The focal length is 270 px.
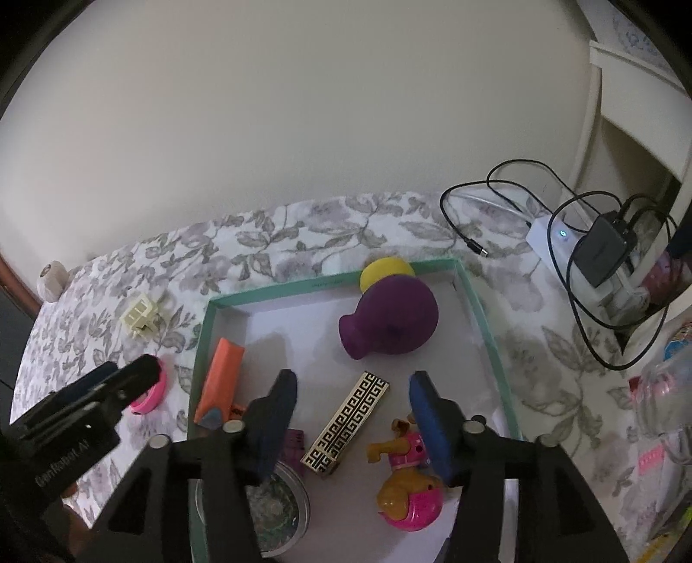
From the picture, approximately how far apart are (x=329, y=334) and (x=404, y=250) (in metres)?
0.113

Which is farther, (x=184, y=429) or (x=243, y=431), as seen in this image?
(x=184, y=429)

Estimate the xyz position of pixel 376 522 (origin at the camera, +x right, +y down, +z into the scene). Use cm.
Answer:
(1.7, 14.2, 13.1)

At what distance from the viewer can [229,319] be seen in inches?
9.23

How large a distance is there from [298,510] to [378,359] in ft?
0.402

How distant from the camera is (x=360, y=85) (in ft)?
0.777

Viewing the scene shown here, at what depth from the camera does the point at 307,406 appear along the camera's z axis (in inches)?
7.28

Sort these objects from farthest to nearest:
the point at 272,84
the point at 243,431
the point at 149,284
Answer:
the point at 149,284, the point at 272,84, the point at 243,431

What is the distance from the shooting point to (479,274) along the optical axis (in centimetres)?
23.2

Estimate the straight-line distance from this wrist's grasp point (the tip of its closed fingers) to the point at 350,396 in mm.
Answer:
47

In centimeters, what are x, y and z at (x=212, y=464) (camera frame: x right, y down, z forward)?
(-3.8, 4.4, 5.7)

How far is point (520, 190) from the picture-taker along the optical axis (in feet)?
0.957

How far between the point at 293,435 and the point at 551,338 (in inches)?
8.83

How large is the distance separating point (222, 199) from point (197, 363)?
28.5cm

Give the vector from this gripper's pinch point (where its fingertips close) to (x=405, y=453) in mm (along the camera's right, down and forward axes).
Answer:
(30, 49, 5)

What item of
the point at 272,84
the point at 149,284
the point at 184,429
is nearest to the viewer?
the point at 184,429

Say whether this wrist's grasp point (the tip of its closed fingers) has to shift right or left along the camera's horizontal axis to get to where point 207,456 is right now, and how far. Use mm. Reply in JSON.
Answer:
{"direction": "left", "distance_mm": 42}

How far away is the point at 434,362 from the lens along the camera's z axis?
19.0cm

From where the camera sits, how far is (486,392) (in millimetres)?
170

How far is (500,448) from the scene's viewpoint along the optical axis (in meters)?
0.062

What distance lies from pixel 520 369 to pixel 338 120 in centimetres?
33.5

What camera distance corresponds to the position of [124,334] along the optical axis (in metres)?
0.255

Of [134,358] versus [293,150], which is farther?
[293,150]

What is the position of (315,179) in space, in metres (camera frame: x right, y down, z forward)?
(-0.050, -0.177, 0.345)

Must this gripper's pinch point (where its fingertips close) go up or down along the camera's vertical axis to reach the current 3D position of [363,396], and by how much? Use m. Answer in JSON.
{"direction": "down", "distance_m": 0.023}

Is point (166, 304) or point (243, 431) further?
point (166, 304)

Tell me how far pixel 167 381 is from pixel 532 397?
1.072 feet
